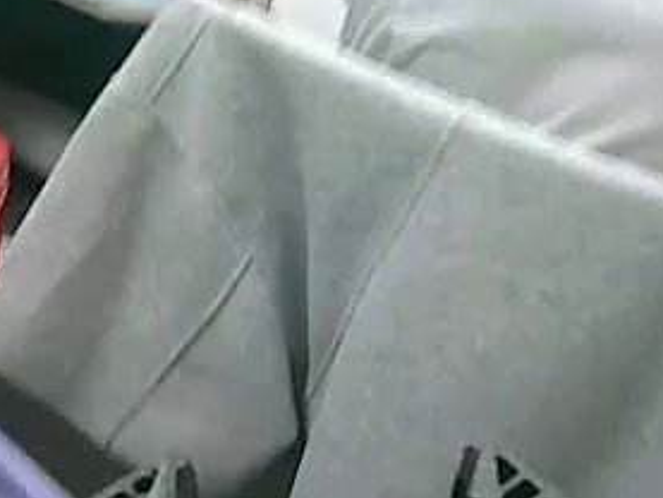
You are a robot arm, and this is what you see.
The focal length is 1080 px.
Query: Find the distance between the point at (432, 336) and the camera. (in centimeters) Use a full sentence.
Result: The range from the camera to the point at (432, 336) is 58.8 centimetres.
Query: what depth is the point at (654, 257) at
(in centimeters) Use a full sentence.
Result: In this image, the depth of the point at (654, 257) is roughly 55.5 centimetres.
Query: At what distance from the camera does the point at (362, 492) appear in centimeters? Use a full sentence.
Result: The point at (362, 492) appears at a camera distance of 62.2 centimetres.
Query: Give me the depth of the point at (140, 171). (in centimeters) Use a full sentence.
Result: The camera's distance to the point at (140, 171) comes out to 61.9 centimetres.
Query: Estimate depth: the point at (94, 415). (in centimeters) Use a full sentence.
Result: From the lens, the point at (94, 415) is about 65.7 centimetres away.
